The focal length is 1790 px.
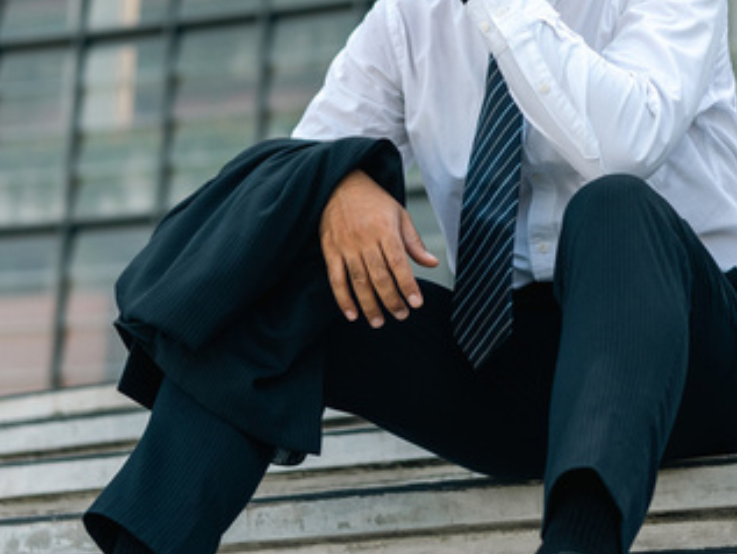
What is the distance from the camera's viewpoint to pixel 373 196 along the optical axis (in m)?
2.27

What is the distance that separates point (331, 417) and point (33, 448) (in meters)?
0.83

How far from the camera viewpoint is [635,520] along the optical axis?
6.14 feet

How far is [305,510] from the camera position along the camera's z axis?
292cm

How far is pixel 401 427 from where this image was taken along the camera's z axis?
2491 mm

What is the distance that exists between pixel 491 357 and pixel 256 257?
37 cm

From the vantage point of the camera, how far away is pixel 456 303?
2.37 metres

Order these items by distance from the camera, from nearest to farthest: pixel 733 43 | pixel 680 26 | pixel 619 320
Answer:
pixel 619 320 → pixel 680 26 → pixel 733 43

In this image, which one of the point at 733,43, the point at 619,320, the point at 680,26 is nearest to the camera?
the point at 619,320

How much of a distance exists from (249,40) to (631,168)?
5.47 m

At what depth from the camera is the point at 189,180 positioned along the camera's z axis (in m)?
7.50

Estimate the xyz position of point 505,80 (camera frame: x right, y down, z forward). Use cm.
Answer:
(18, -25, 228)

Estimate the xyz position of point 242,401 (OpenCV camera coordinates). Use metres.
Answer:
(-0.15, 0.15, 2.18)

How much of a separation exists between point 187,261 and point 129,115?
5.57 meters

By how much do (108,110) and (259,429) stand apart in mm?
5686

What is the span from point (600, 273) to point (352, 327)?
0.50 metres

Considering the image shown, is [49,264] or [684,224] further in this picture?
[49,264]

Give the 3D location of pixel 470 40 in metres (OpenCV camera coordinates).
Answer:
(0.15, -0.35, 2.62)

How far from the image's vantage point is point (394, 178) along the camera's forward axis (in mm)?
2349

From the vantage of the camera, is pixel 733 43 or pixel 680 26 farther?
pixel 733 43

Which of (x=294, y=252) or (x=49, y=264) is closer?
(x=294, y=252)

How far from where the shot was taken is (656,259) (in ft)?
6.55

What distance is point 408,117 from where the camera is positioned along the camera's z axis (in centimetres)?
269
